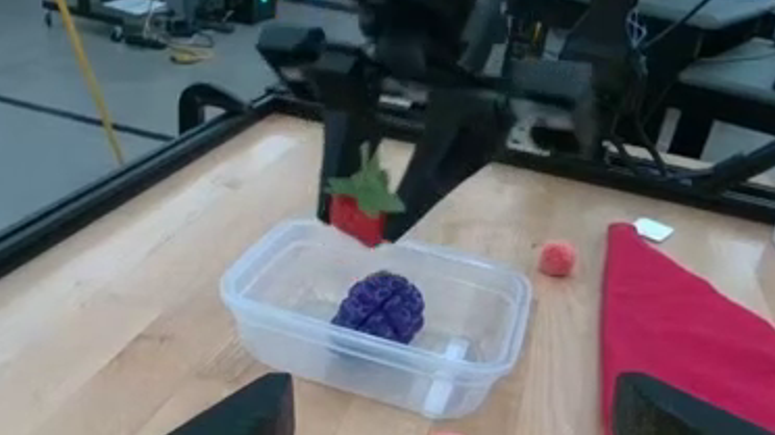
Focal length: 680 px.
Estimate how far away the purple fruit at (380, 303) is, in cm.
41.1
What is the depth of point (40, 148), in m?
2.73
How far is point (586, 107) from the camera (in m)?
0.30
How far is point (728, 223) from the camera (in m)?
0.69
